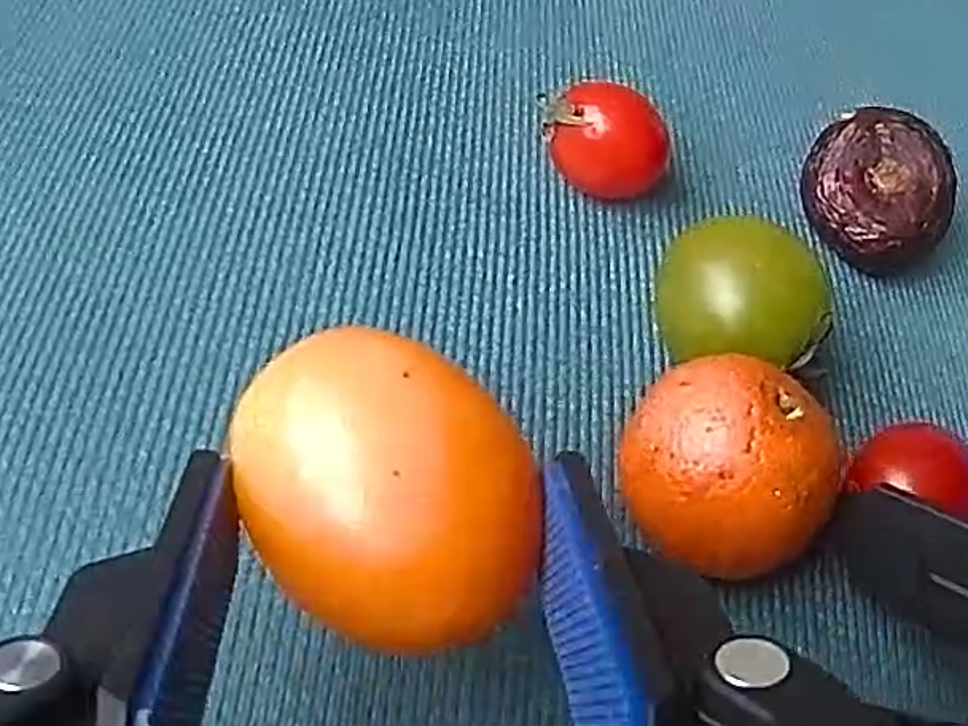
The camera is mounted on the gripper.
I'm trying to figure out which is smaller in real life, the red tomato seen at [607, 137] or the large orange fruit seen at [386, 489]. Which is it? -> the red tomato
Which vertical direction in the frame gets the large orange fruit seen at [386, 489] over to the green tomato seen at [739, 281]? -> up
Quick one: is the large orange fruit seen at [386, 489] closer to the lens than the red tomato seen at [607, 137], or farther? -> closer
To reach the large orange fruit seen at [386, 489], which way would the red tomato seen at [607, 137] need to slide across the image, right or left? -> left
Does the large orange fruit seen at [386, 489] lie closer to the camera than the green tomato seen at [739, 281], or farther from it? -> closer
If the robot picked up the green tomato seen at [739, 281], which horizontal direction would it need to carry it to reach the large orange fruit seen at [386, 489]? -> left
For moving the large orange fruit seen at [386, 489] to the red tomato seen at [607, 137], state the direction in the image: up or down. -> up
